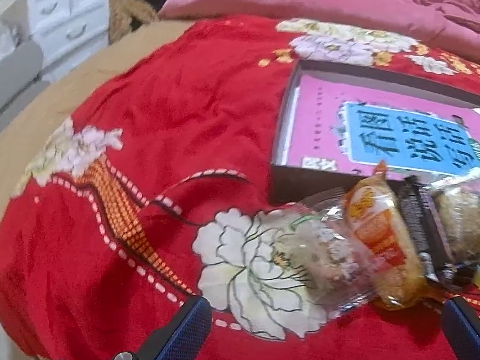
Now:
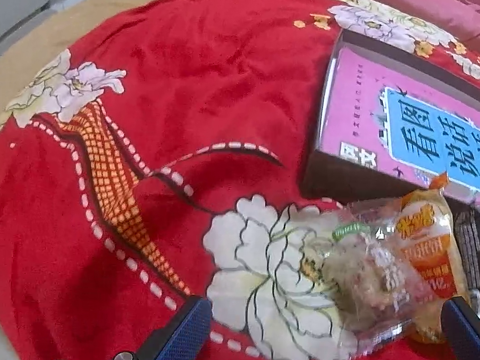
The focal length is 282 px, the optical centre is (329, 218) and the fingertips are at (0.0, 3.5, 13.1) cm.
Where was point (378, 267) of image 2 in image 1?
[323, 243]
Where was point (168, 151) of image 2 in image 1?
[161, 185]
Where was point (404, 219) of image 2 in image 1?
[353, 205]
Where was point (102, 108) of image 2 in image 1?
[107, 162]
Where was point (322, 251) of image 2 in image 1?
[290, 244]
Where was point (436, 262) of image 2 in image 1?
[383, 235]
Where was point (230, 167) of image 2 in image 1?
[208, 190]
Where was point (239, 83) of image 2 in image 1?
[214, 125]
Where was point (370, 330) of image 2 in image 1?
[337, 303]
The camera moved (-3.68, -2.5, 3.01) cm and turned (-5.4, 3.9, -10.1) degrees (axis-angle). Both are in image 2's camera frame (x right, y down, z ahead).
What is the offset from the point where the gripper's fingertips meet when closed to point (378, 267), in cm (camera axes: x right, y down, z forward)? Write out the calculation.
Same point in image 1: (323, 243)
Lens distortion: small
With the camera's turn undone = (323, 243) rotated by (5.4, -3.9, 10.1) degrees = (302, 213)
Disparity in x = 302 − 378 = -76 px
Pixels from centre = 302 − 329 = -27 px
Depth = (focal length × move right − pixels from centre × move ahead) / disparity = (282 × (-3.68) − (-27) × 3.01) / (-76) = (-1037.76 − (-81.27)) / (-76) = -956.49 / (-76) = 12.6 cm
Right of the camera = (x − centre x) × depth / focal length = (378 − 329) × 12.6 / 282 = 2.2 cm
Down from the camera = (y − centre y) × depth / focal length = (267 − 218) × 12.6 / 282 = 2.2 cm
From the fingertips = (right, down, depth) − fingertips = (2.2, 2.2, 12.6) − (0.0, 3.5, 13.1) = (2.2, -1.3, -0.5) cm
Between the fingers? maybe
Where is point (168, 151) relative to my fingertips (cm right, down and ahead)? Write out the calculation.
Same point in image 1: (161, 185)
Lens distortion: too large to triangulate
Depth by eye ≈ 15.3 cm
Right of the camera ≈ -10.2 cm
Down from the camera ≈ -4.2 cm
From the fingertips = (right, down, depth) − fingertips = (-10.2, -4.2, 15.3) − (0.0, 3.5, 13.1) = (-10.2, -7.7, 2.2) cm
Between the fingers? no
